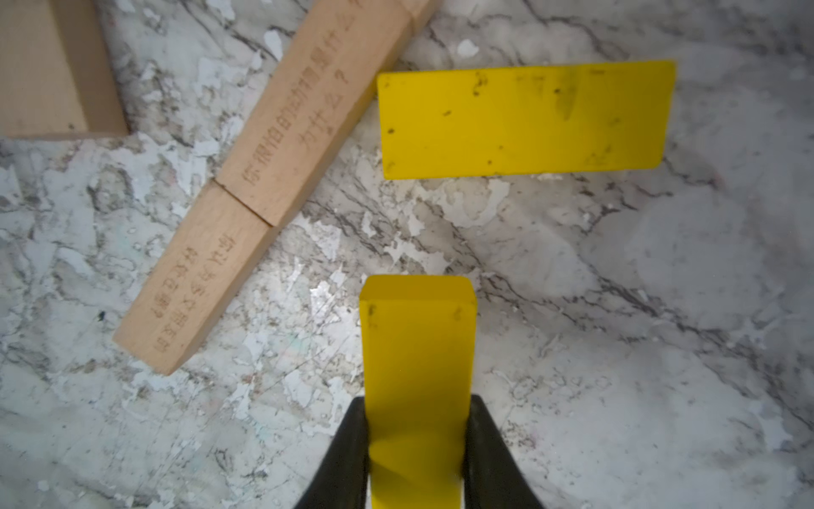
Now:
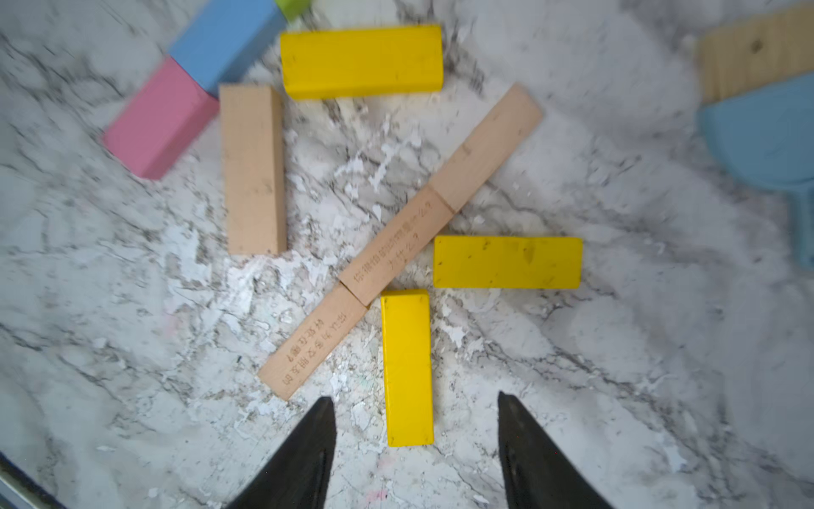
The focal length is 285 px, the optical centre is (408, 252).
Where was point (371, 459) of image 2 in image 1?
[321, 443]
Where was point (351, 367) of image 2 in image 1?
[272, 321]
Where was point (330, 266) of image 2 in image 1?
[208, 158]
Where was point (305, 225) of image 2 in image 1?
[151, 83]
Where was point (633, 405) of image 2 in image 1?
[722, 363]
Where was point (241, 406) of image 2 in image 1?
[124, 380]
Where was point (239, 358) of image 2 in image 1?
[102, 314]
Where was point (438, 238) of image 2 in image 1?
[383, 78]
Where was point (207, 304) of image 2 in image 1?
[30, 234]
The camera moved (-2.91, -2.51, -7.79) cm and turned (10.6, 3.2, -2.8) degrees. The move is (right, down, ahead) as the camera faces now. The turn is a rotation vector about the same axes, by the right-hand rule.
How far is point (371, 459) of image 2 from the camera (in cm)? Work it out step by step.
In image 1: (321, 443)
Lens distortion: small, but non-square pixels can throw off triangulation
Depth ≈ 19.6 cm
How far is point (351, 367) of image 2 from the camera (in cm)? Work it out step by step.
In image 1: (272, 321)
Lens distortion: small
Corrected for the turn = (272, 321) rotated by (-10.6, -3.2, 2.8) degrees = (237, 375)
Shift in x = 237 - 351 = -114 px
Pixels from centre = 237 - 408 = -171 px
Depth = (focal length × move right - pixels from centre × move ahead) / shift = (285 × (-2.91) - (-171) × (-7.79)) / (-114) = (-829.35 - 1332.09) / (-114) = -2161.44 / (-114) = 19.0 cm
